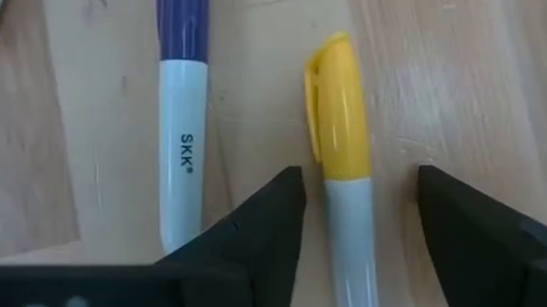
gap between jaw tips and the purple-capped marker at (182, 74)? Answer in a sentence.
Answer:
From the fingertips, the distance to the purple-capped marker at (182, 74) comes to 5.5 centimetres.
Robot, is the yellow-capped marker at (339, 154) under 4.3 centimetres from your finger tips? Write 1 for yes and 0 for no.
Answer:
1
